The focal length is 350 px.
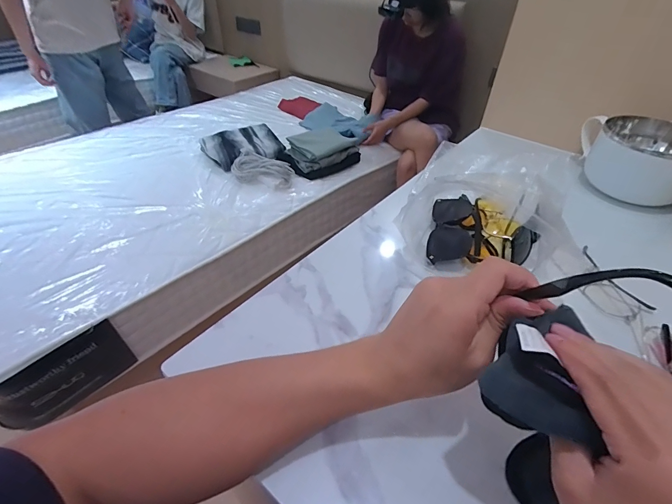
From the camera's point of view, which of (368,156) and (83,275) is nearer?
(83,275)

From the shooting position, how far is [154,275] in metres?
1.017

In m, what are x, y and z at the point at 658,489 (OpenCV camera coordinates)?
(0.144, 0.106, 0.155)

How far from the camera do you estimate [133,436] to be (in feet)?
0.765

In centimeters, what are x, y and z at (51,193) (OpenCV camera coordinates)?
(-103.4, -21.3, 126.4)

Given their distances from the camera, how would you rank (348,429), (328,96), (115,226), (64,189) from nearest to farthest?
(348,429) < (115,226) < (64,189) < (328,96)

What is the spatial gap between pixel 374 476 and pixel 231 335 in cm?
19.4

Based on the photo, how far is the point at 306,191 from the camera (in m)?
1.343

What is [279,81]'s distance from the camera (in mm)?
2297

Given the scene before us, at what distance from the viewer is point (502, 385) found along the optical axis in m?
0.215

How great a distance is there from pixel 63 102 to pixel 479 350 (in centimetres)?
231.4

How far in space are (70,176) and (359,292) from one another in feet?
4.754

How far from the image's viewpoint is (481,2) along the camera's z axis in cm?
157.3

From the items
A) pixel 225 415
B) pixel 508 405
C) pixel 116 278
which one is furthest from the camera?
pixel 116 278

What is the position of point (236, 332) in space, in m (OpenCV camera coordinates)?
(-0.107, 0.087, 0.375)

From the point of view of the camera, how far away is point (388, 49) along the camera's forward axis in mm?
1645

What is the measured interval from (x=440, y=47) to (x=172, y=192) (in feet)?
4.394

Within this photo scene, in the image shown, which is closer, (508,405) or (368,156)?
(508,405)

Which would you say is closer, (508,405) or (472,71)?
(508,405)

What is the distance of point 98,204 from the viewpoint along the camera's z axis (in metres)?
1.258

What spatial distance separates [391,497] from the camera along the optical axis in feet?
0.858

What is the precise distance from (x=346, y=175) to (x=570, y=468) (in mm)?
1376

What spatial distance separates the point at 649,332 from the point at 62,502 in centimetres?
53.9
